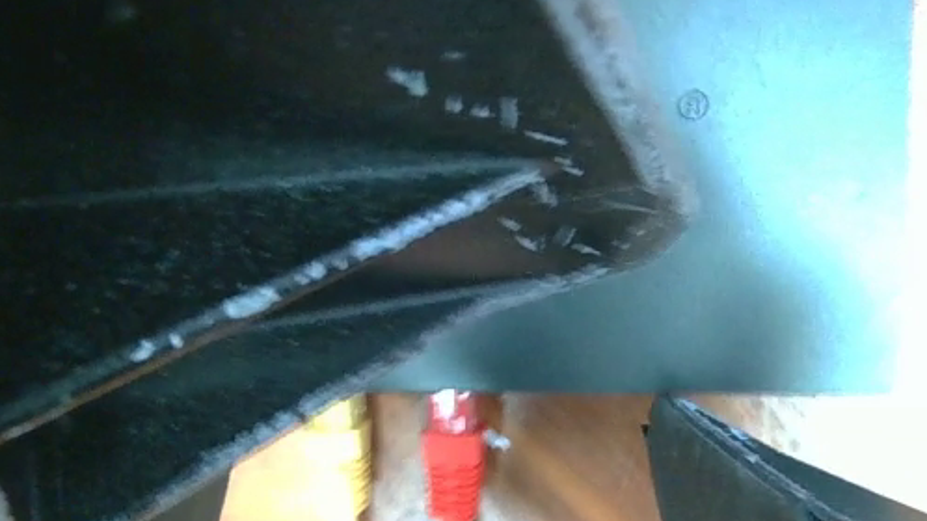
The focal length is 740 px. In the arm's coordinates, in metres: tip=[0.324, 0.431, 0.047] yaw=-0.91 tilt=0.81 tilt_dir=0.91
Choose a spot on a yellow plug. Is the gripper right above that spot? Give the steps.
Yellow plug: pixel (335, 432)
Going straight down, the gripper lands at: (451, 397)
Offset right in the picture ≈ -0.027 m
Offset up in the picture ≈ -0.010 m
Picture right, in the arm's axes = (cos(yaw), sin(yaw)) = (cos(-0.91), sin(-0.91)) = (0.614, -0.790)
Picture up, in the arm's axes = (-sin(yaw), cos(yaw)) = (0.790, 0.614)
Move = offset right × picture right + offset up × picture up = -0.027 × (0.614, -0.790) + (-0.010) × (0.790, 0.614) = (-0.024, 0.015) m
Target = tip + move = (0.324, 0.431) + (-0.024, 0.015) = (0.300, 0.446) m
Length of the move = √((-0.024)² + 0.015²) = 0.028 m
Lined up (within 0.02 m)? 0.028 ≥ 0.02, so no
